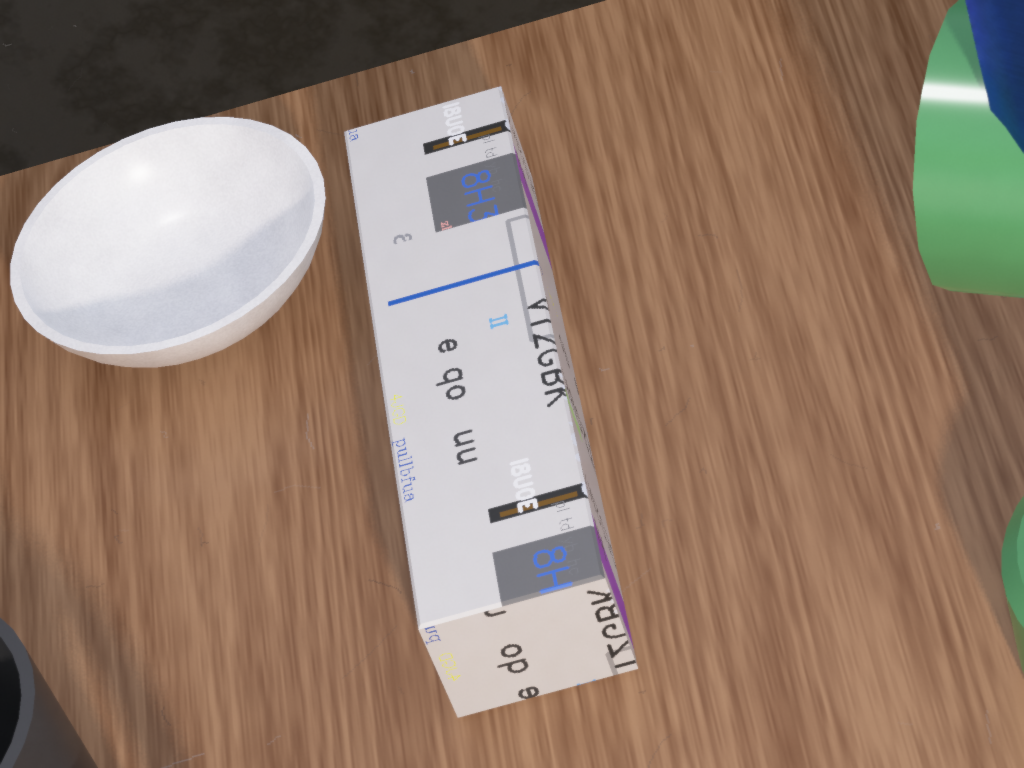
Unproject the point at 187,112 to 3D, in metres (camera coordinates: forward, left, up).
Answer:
(1.230, 0.135, 0.113)

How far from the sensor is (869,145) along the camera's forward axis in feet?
2.652

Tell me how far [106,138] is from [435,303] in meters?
0.508

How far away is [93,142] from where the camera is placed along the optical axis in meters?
1.235

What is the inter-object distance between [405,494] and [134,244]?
172mm

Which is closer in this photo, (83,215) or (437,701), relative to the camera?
(437,701)

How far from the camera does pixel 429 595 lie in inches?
27.17

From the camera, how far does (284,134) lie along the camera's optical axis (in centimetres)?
83.3

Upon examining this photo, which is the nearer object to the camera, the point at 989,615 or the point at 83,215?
the point at 989,615

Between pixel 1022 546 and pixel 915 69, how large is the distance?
207 mm

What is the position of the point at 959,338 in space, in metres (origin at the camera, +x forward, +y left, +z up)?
(0.752, -0.114, 0.012)

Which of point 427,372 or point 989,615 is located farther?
point 427,372

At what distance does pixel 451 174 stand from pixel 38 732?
232 millimetres

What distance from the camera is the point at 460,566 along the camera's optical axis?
27.31 inches

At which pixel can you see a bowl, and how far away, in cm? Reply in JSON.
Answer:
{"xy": [170, 242], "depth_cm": 84.8}

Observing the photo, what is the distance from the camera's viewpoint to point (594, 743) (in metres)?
0.695

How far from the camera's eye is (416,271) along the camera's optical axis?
76.5 centimetres

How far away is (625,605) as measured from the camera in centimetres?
72.1
